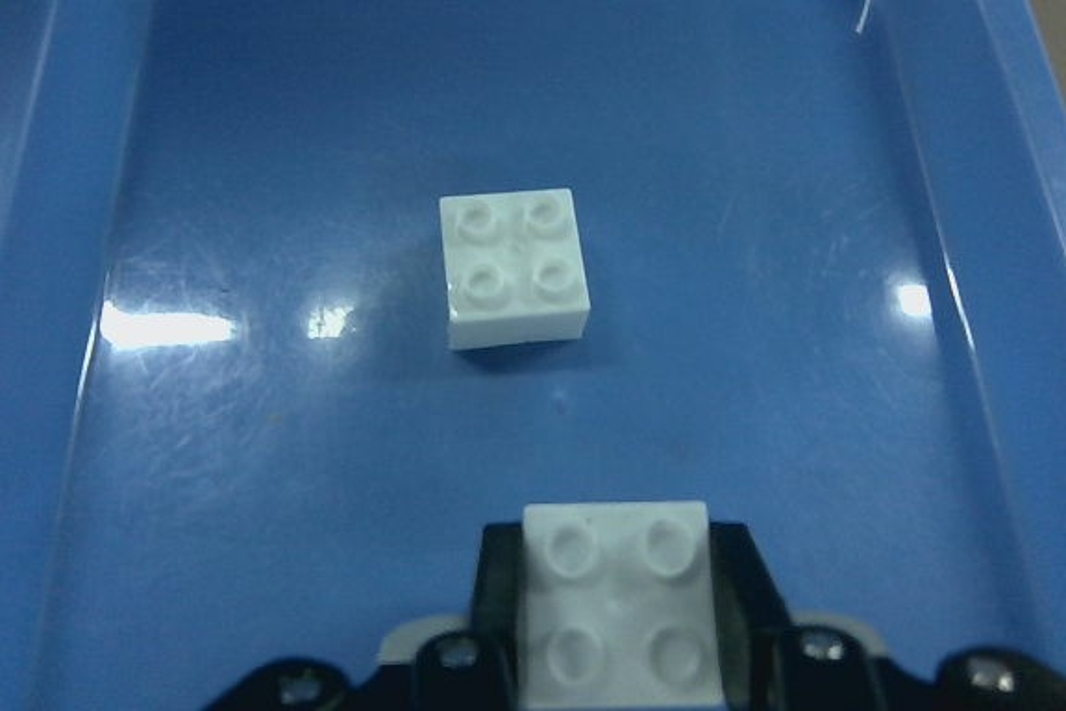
### What's the grasp width for the white block located at [517, 286] in metres?
0.031 m

